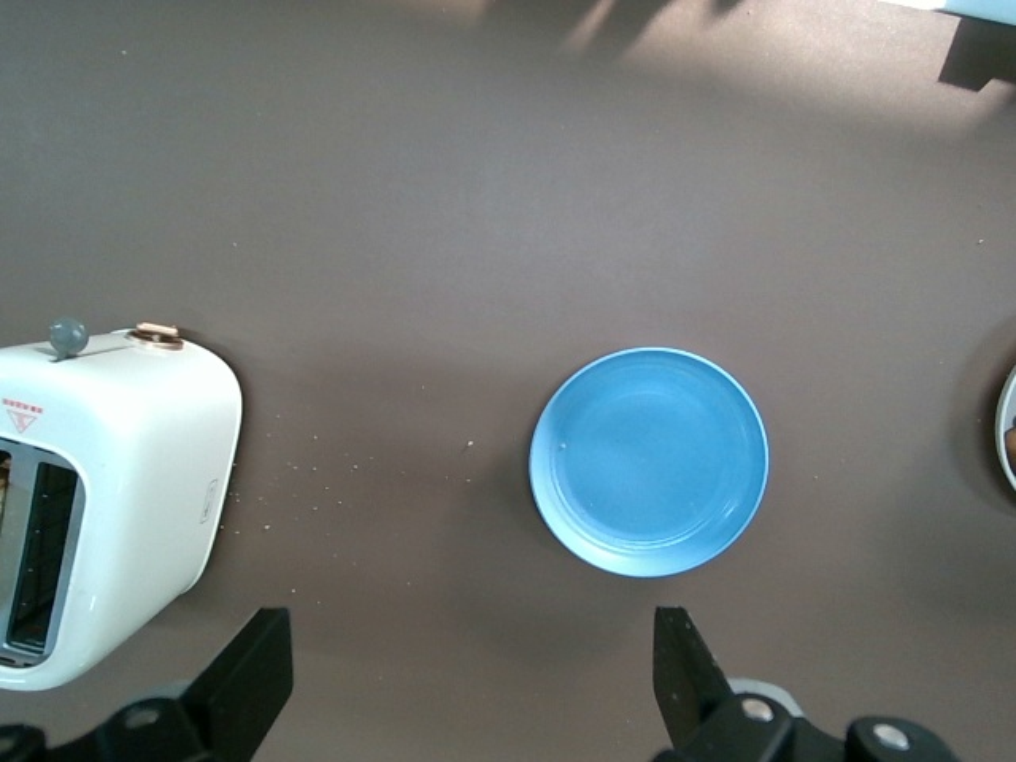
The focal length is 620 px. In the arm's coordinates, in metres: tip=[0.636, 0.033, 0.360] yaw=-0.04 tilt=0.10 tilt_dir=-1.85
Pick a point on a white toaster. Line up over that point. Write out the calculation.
White toaster: pixel (103, 510)
Going straight down, the gripper lands at: (511, 380)
Offset right in the picture ~ -0.249 m
Offset up in the picture ~ -0.048 m
Picture right, in the arm's axes = (cos(yaw), sin(yaw)) = (cos(-0.04), sin(-0.04)) = (0.999, -0.040)
Picture up, in the arm's axes = (-sin(yaw), cos(yaw)) = (0.040, 0.999)
Move = offset right * picture right + offset up * picture up = -0.249 * (0.999, -0.040) + (-0.048) * (0.040, 0.999) = (-0.251, -0.038) m
Goal = tip + move = (0.636, 0.033) + (-0.251, -0.038) = (0.385, -0.005) m
Distance to move = sqrt((-0.251)**2 + (-0.038)**2) = 0.254 m
Lined up to begin with (within 0.02 m)? 0.254 >= 0.02, so no
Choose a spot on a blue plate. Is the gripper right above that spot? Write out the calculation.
Blue plate: pixel (651, 461)
Going straight down, the gripper lands at: (511, 380)
Offset right in the picture ~ 0.120 m
Offset up in the picture ~ -0.072 m
Picture right, in the arm's axes = (cos(yaw), sin(yaw)) = (cos(-0.04), sin(-0.04)) = (0.999, -0.040)
Picture up, in the arm's axes = (-sin(yaw), cos(yaw)) = (0.040, 0.999)
Move = offset right * picture right + offset up * picture up = 0.120 * (0.999, -0.040) + (-0.072) * (0.040, 0.999) = (0.117, -0.077) m
Goal = tip + move = (0.636, 0.033) + (0.117, -0.077) = (0.753, -0.044) m
Distance to move = sqrt(0.117**2 + (-0.077)**2) = 0.140 m
Lined up (within 0.02 m)? 0.140 >= 0.02, so no
